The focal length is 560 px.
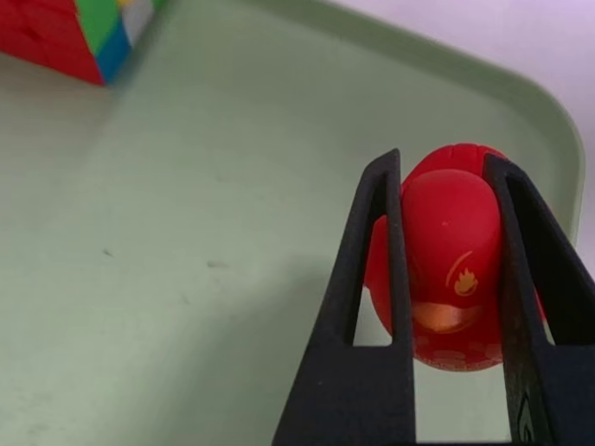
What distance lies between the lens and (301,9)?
0.224 m

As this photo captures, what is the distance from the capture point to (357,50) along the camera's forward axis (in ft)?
0.736

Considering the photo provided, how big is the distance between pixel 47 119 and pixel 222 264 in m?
0.078

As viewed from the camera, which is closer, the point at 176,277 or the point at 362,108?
the point at 176,277

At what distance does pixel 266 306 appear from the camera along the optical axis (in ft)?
0.614

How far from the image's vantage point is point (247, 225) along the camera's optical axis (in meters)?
0.196

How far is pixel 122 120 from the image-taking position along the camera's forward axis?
0.205 m

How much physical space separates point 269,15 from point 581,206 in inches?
5.74

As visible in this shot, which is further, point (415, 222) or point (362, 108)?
point (362, 108)

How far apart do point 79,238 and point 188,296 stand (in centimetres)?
3.9

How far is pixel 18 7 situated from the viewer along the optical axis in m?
0.183

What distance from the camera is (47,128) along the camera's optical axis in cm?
20.2

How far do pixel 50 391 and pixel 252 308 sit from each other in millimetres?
60

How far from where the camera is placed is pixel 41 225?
0.191 meters

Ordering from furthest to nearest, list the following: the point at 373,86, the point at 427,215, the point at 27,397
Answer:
the point at 373,86, the point at 27,397, the point at 427,215

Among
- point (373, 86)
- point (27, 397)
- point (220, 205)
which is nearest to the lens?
point (27, 397)

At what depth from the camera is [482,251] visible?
3.95 inches

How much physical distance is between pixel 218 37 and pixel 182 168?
0.187 ft

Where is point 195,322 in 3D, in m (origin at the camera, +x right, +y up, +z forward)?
(-0.031, -0.031, 0.184)

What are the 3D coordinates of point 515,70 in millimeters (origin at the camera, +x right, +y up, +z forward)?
(94, 66, 227)

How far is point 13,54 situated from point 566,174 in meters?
0.209

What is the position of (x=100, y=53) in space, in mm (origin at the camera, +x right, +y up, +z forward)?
(-65, 57, 196)

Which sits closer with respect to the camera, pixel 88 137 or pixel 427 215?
pixel 427 215
